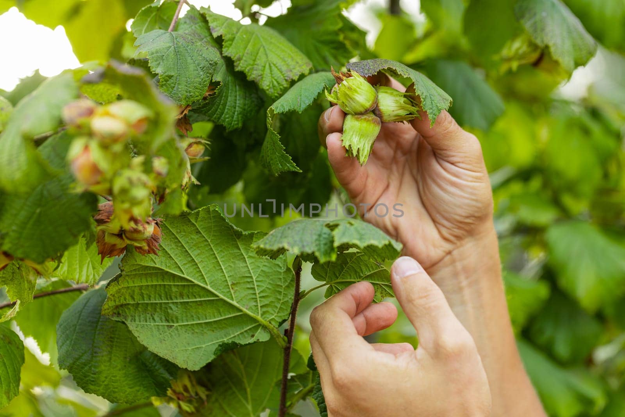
<question>How far into the scene is the large green leaf near column 200, row 290, counting from the camera? A rough figure will do.</question>
<answer>496 millimetres</answer>
<question>Please tell me the depth of the unripe nut near column 360, row 135 as seen from the camera. A rough figure will do.</question>
<answer>495 millimetres</answer>
<question>Find the distance between the unripe nut near column 360, row 135 and the large green leaf near column 200, row 290. A rough figure will do.</question>
<answer>143 millimetres</answer>
<question>Which one is closer up, the point at column 258, row 203 or the point at column 360, row 93?</question>
<answer>the point at column 360, row 93</answer>
<question>What distance separates the point at column 153, row 22 from the camera? A rough figure will do.</question>
<answer>529 millimetres</answer>
<question>What distance separates the point at column 49, row 320 from the camera? A rough figure will do.</question>
<answer>607 millimetres</answer>
